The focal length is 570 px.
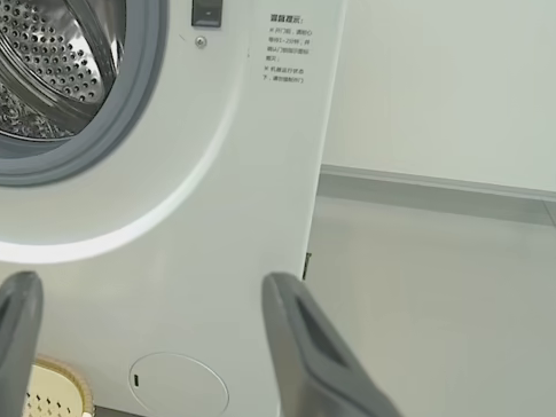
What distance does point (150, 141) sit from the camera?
18.46 inches

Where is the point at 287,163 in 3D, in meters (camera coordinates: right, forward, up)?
(0.005, 0.453, 0.034)

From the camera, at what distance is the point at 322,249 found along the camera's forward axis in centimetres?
103.3

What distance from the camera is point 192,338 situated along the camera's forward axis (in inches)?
21.23

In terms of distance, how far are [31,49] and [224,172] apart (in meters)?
0.479

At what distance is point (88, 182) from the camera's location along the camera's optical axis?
48.9 centimetres

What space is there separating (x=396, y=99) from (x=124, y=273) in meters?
0.692

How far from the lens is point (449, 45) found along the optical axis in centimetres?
102.2

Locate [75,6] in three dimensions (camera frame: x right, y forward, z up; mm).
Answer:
(-278, 768, 282)

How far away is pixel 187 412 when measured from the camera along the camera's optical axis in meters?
0.589

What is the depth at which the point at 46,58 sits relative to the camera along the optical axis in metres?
0.776

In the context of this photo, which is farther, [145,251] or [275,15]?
[145,251]

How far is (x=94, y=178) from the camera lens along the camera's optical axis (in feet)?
1.599

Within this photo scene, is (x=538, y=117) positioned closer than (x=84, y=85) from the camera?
No

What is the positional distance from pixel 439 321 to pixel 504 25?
1.534ft

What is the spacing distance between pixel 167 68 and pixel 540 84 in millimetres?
775

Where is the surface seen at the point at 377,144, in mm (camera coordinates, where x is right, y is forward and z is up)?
(168, 1106, 111)

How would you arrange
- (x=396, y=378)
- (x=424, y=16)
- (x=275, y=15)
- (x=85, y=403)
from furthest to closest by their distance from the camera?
1. (x=424, y=16)
2. (x=396, y=378)
3. (x=85, y=403)
4. (x=275, y=15)

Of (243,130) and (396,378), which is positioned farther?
(396,378)

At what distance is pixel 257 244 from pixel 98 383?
0.255 metres

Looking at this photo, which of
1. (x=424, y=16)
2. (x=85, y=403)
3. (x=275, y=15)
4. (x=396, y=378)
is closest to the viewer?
(x=275, y=15)

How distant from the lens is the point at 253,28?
16.19 inches

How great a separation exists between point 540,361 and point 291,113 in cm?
59.8
